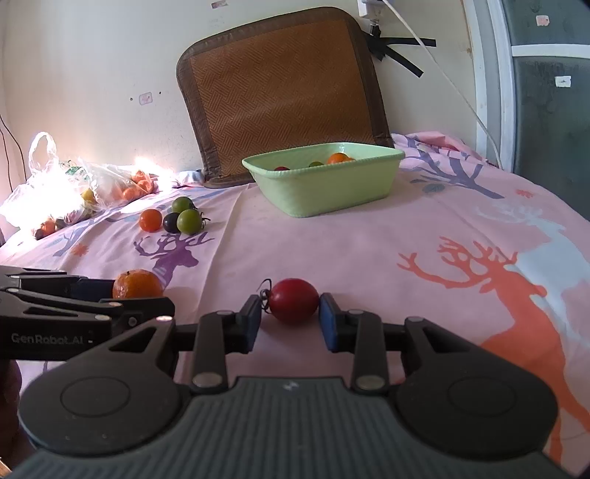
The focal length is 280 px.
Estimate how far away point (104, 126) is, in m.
0.519
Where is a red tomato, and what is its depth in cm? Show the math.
Location: (292, 300)
Opposite edges: (287, 278), (294, 325)
Size in pixels = sqrt((294 - 287)^2 + (325 - 278)^2) = 48 px
True size ≈ 2.5 cm
Depth = focal length * true size / size in pixels = 280 * 2.5 / 48 = 14.6 cm
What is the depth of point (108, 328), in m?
0.098
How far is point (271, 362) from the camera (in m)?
0.133
